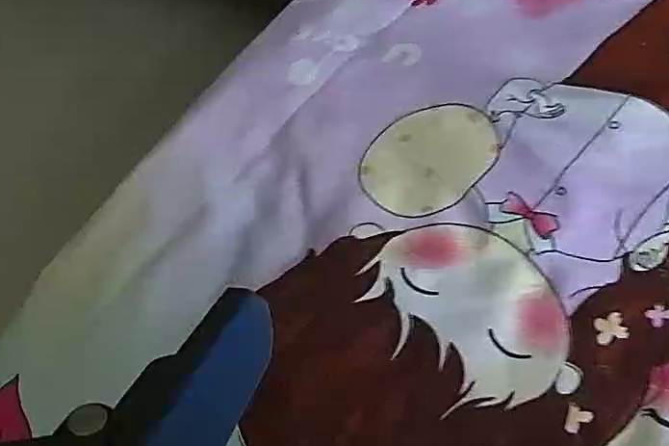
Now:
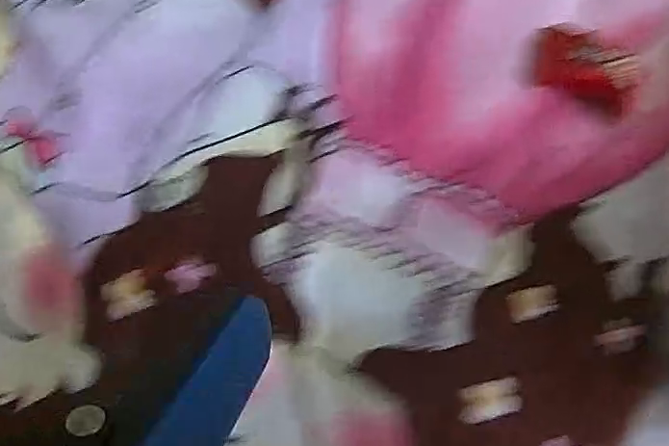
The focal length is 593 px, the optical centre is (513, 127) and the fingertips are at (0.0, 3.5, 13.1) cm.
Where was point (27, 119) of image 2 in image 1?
[524, 202]
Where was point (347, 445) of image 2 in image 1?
out of view
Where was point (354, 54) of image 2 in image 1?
out of view
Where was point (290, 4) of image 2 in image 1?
out of view
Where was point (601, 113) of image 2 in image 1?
out of view
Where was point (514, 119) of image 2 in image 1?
out of view
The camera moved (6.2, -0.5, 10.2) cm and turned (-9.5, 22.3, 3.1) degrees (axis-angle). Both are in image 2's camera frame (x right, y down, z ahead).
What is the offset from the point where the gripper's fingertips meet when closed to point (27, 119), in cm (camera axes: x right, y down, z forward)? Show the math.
Match in image 1: (524, 202)
Lens distortion: too large to triangulate
Estimated depth ≈ 14.3 cm
Right of the camera ≈ -15.7 cm
Down from the camera ≈ -0.3 cm
Offset = (right, down, depth) − fingertips = (-15.7, -0.3, 14.3) − (0.0, 3.5, 13.1) = (-15.7, -3.8, 1.2) cm
Between the fingers? no
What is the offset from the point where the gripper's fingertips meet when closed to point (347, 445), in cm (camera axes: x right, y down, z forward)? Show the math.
Match in image 1: out of view, so can't triangulate
Estimated depth ≈ 13.9 cm
Right of the camera ≈ -4.5 cm
Down from the camera ≈ 8.6 cm
Offset = (right, down, depth) − fingertips = (-4.5, 8.6, 13.9) − (0.0, 3.5, 13.1) = (-4.5, 5.1, 0.8) cm
Between the fingers? no
